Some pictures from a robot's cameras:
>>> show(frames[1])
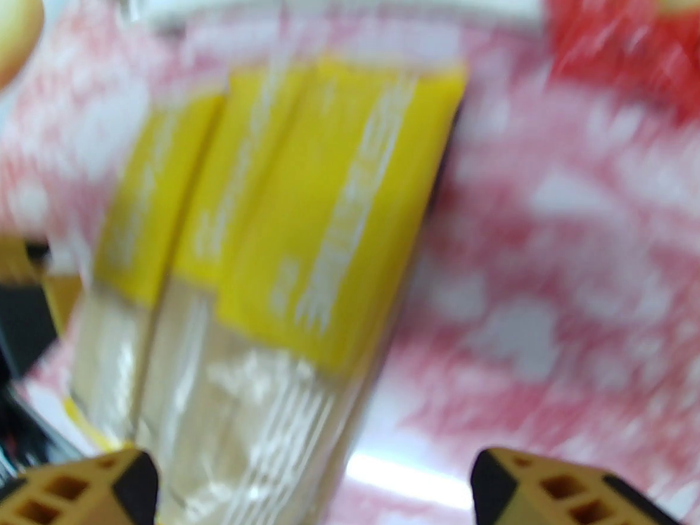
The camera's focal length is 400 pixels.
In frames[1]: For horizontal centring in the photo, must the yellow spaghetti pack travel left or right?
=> right
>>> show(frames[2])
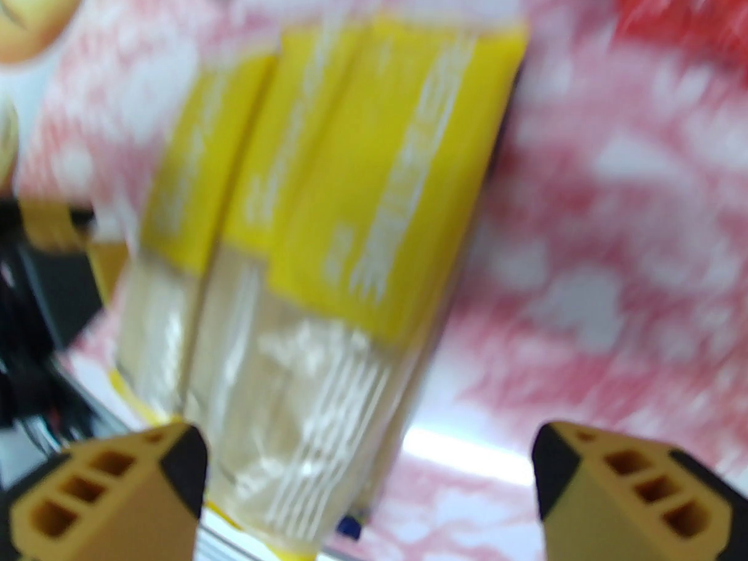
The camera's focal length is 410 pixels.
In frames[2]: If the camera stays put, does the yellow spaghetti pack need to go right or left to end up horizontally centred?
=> right
